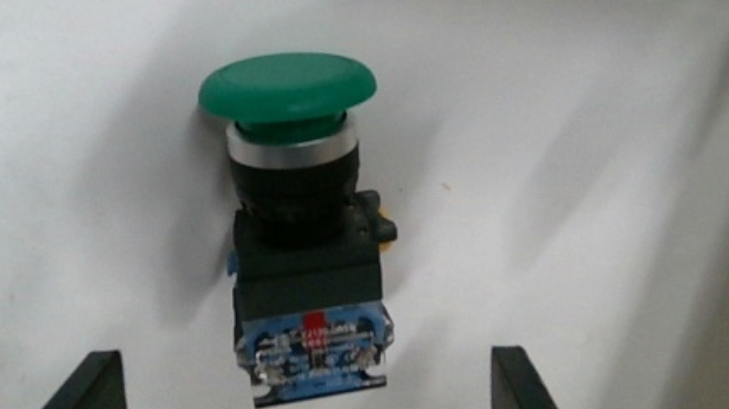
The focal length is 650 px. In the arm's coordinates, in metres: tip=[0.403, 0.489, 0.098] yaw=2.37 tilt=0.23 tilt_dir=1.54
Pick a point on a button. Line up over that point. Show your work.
Button: at (298, 226)
Where the gripper would land: (305, 347)
Gap right in the image ≈ 0.000 m
Gap up in the image ≈ 0.032 m
Image right, in the arm's axes = (cos(yaw), sin(yaw)) = (cos(2.37), sin(2.37)) = (-0.717, 0.697)
Image up, in the arm's axes = (-sin(yaw), cos(yaw)) = (-0.697, -0.717)
Move = gap right * image right + gap up * image up = 0.000 * (-0.717, 0.697) + 0.032 * (-0.697, -0.717) = (-0.022, -0.023) m
New position = tip + move = (0.403, 0.489) + (-0.022, -0.023) = (0.381, 0.466) m
Length of the move = sqrt((-0.022)^2 + (-0.023)^2) = 0.032 m
Lined up already (within 0.02 m)? 0.032 >= 0.02, so no
